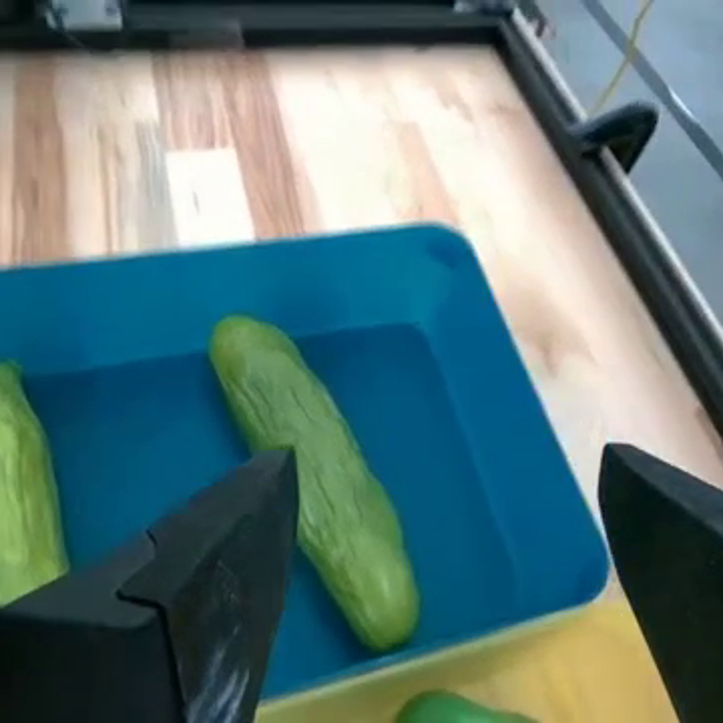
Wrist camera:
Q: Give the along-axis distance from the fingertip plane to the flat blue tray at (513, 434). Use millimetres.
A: 170 millimetres or so.
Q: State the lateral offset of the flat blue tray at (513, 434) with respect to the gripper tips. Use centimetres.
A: 4.7 centimetres right.
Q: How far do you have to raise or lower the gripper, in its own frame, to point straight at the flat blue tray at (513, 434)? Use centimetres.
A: You'd move 7.8 centimetres down.
